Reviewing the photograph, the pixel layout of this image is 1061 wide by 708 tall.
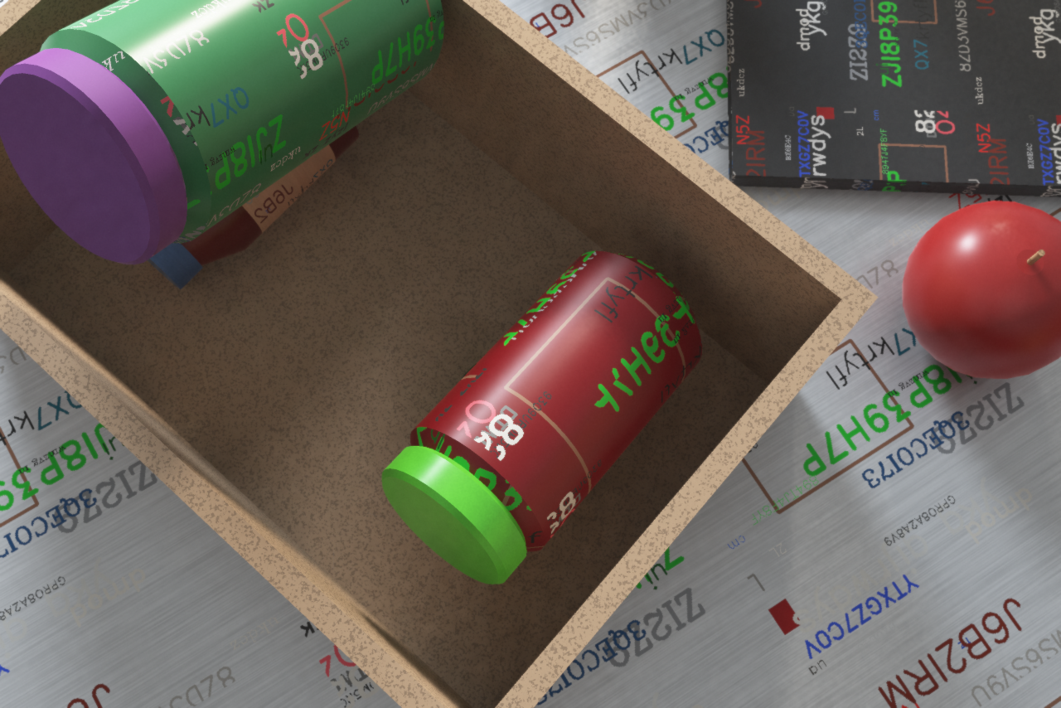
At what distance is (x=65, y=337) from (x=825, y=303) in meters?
0.285

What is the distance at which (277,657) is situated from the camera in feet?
1.525

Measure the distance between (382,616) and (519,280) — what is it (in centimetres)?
15.5

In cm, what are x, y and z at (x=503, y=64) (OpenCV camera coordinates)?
(-1.0, -10.8, 42.9)

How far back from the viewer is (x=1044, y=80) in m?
0.527

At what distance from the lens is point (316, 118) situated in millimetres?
374

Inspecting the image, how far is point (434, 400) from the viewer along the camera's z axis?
0.491 meters

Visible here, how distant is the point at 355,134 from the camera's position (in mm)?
500

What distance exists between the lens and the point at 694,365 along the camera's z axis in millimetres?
438

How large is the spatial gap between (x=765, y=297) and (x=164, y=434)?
22.4 centimetres

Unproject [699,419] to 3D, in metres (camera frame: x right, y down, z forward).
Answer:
(0.072, 0.028, 0.490)

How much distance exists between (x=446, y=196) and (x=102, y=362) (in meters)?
0.166

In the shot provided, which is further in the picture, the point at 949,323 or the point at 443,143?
the point at 443,143

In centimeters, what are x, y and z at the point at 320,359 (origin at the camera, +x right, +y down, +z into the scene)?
(-9.1, 0.2, 49.6)

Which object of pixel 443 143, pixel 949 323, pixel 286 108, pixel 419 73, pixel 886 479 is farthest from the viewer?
pixel 443 143

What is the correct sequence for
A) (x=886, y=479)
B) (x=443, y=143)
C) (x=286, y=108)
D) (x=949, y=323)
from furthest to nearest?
1. (x=443, y=143)
2. (x=886, y=479)
3. (x=949, y=323)
4. (x=286, y=108)

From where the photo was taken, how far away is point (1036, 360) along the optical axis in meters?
0.452

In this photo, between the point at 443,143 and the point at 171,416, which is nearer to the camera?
the point at 171,416

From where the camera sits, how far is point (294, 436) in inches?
19.15

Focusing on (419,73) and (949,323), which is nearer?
(419,73)

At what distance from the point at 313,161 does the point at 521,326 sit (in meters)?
0.134

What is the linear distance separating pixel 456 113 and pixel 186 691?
269 millimetres

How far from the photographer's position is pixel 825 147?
0.517 m
